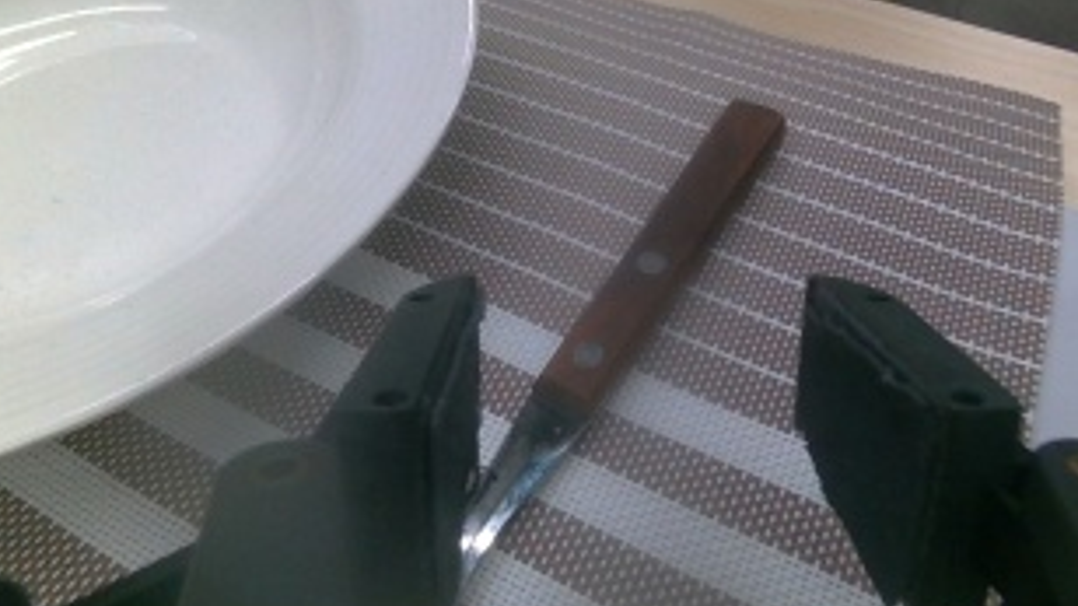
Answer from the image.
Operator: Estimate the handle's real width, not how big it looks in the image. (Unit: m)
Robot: ~0.013 m
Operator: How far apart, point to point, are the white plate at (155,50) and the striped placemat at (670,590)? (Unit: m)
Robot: ~0.194 m
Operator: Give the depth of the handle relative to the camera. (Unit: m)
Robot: ~0.153 m
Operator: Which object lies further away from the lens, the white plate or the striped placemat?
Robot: the white plate
